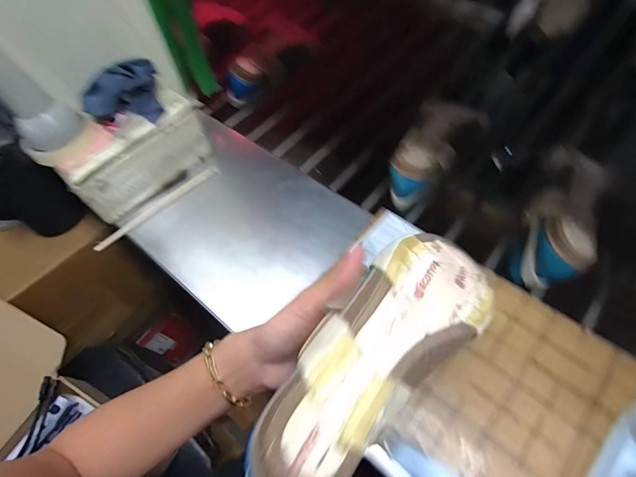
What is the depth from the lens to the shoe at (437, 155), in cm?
54.8
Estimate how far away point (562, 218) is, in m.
0.429
